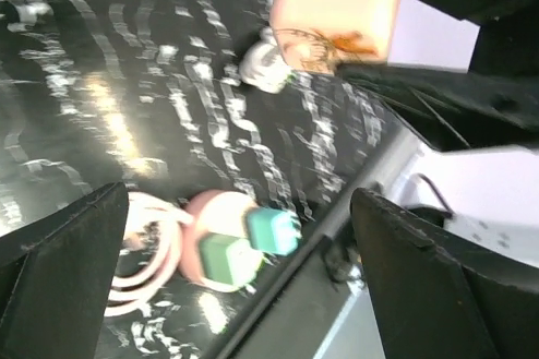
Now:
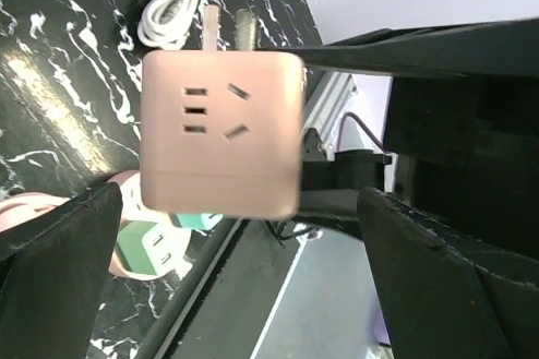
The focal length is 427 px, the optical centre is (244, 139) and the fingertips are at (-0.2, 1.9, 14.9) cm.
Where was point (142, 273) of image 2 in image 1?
[220, 282]
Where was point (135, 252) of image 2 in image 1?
[218, 261]
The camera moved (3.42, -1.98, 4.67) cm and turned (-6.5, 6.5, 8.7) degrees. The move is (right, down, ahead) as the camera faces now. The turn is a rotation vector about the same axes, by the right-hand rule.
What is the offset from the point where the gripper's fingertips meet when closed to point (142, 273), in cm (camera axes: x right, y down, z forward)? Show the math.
In image 1: (220, 282)
Lens distortion: small
Corrected for the turn = (220, 282) rotated by (6.5, -6.5, -8.7) degrees = (191, 237)
Disparity in x = 191 - 142 = 49 px
Pixels from centre = 191 - 244 = -53 px
Depth = (focal length · move right - pixels from centre · move ahead) / disparity = (427 · 3.42 - (-53) · 4.67) / 49 = (1460.34 - (-247.51)) / 49 = 1707.85 / 49 = 34.9 cm
Right of the camera = (x - centre x) · depth / focal length = (142 - 244) · 34.9 / 427 = -8.3 cm
Down from the camera = (y - centre y) · depth / focal length = (273 - 139) · 34.9 / 427 = 11.0 cm
Offset = (right, down, depth) - fingertips = (-8.3, 11.0, 34.9) - (-0.2, 1.9, 14.9) = (-8.1, 9.1, 20.0) cm
Between the fingers? no
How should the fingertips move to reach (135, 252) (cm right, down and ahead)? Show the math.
In image 1: (218, 261)
Lens distortion: small
Corrected for the turn = (218, 261) rotated by (6.5, -6.5, -8.7) degrees = (185, 217)
Disparity in x = 185 - 135 = 50 px
Pixels from centre = 185 - 244 = -59 px
Depth = (focal length · move right - pixels from centre · move ahead) / disparity = (427 · 3.42 - (-59) · 4.67) / 50 = (1460.34 - (-275.53)) / 50 = 1735.87 / 50 = 34.7 cm
Right of the camera = (x - centre x) · depth / focal length = (135 - 244) · 34.7 / 427 = -8.9 cm
Down from the camera = (y - centre y) · depth / focal length = (252 - 139) · 34.7 / 427 = 9.2 cm
Offset = (right, down, depth) - fingertips = (-8.9, 9.2, 34.7) - (-0.2, 1.9, 14.9) = (-8.7, 7.3, 19.8) cm
Between the fingers? no
